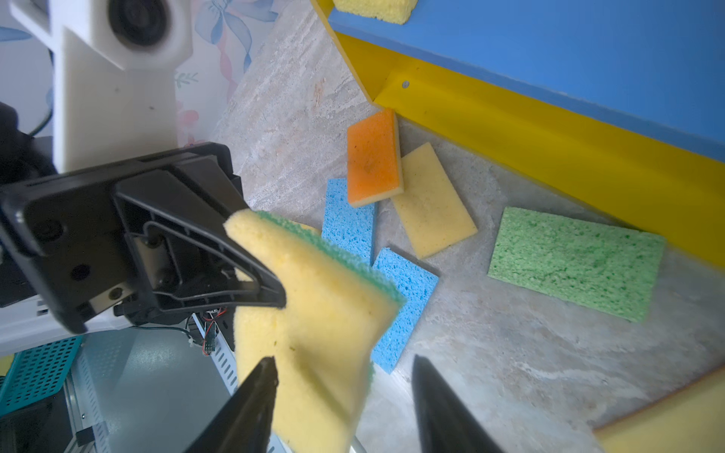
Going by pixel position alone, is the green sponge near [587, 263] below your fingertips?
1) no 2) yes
1

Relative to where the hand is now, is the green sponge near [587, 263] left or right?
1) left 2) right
2

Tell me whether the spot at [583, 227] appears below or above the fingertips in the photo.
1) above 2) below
1

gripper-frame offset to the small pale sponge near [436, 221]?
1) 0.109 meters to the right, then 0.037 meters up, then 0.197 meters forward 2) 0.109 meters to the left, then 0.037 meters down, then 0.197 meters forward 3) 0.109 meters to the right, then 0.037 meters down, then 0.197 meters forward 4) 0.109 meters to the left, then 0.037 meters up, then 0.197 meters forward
3

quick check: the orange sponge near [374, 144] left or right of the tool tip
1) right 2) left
1

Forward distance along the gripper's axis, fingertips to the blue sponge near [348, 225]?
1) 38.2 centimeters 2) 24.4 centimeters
2

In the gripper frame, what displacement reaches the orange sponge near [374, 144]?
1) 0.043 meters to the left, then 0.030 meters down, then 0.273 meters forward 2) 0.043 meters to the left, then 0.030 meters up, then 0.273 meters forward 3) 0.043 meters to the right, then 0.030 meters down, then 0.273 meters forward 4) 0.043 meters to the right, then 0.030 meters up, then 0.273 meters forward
4

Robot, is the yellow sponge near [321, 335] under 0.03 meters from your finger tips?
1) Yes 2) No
1

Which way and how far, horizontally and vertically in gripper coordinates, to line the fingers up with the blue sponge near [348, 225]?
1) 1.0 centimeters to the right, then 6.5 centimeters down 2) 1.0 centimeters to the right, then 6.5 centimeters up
1

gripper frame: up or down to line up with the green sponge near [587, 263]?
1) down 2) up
1

